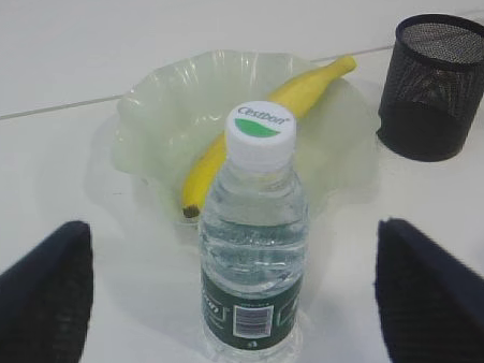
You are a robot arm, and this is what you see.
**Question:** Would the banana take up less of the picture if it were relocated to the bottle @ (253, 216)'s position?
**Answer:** no

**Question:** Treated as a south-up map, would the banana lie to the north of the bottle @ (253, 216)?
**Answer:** no

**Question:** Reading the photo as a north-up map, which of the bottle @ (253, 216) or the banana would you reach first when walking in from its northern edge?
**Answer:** the banana

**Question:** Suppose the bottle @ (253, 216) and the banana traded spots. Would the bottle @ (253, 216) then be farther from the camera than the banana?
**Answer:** yes

